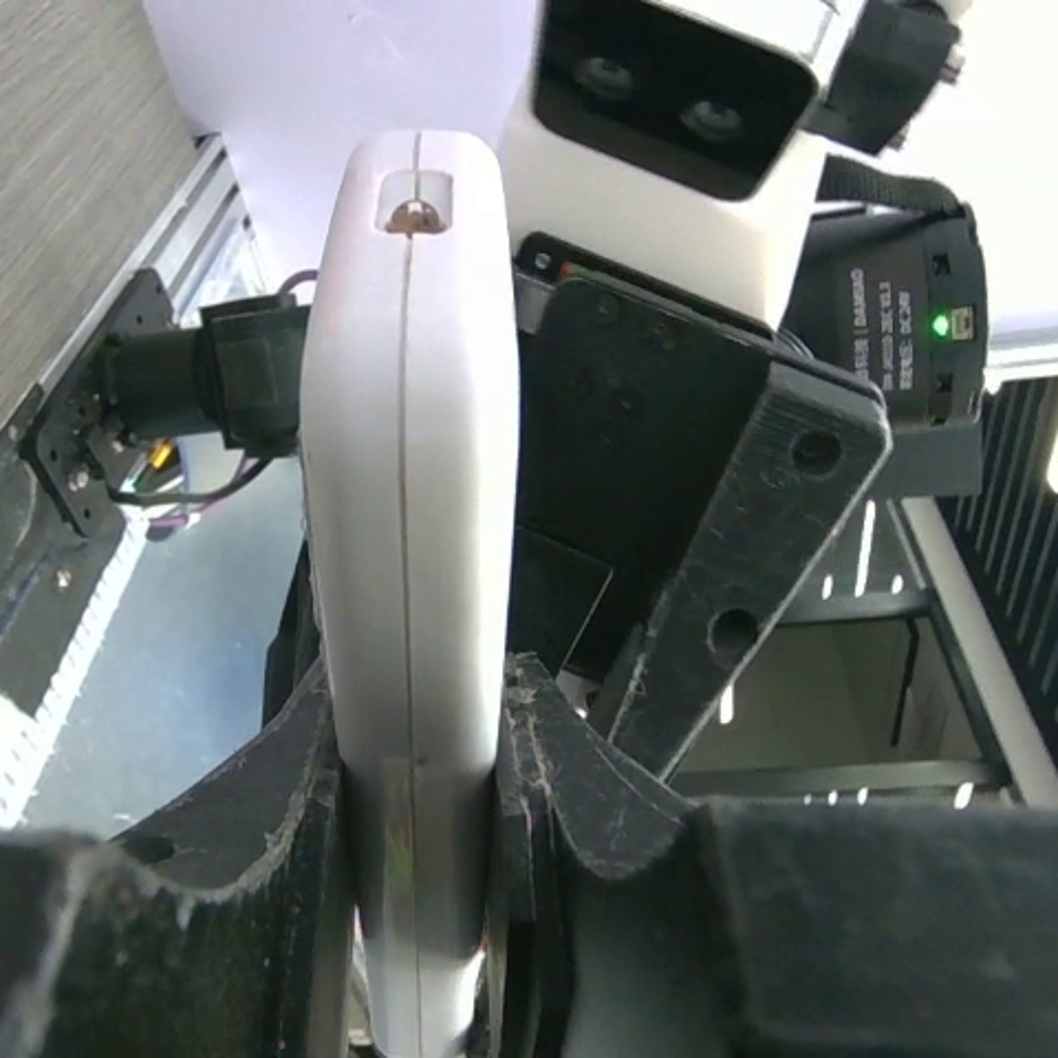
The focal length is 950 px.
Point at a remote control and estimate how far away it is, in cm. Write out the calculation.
Location: (413, 549)
Edges: (313, 590), (507, 596)
Size in the image = √((507 − 313)² + (596 − 590)²) = 194 px
True size ≈ 1.6 cm
Distance = focal length × true size ÷ size in the image = 950 × 1.6 ÷ 194 = 7.8 cm
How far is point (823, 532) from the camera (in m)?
0.16
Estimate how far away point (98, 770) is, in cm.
52.2
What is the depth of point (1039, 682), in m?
3.98
